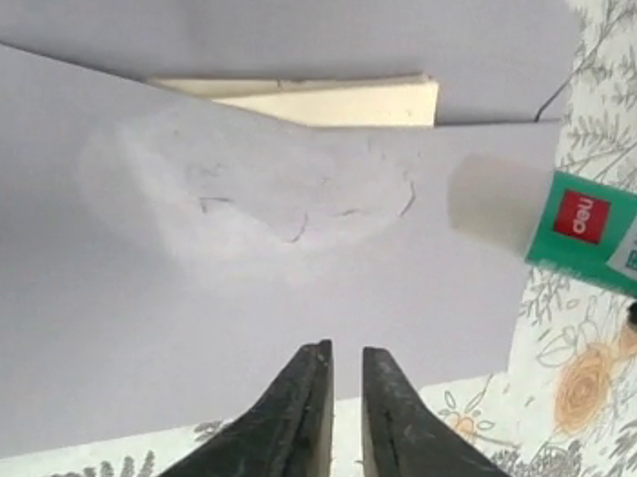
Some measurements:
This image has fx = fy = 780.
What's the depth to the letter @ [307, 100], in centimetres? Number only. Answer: 20.7
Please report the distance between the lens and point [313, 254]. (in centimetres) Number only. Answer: 22.2
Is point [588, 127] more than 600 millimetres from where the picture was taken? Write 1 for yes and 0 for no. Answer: 0
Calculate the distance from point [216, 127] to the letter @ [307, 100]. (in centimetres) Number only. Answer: 2.8
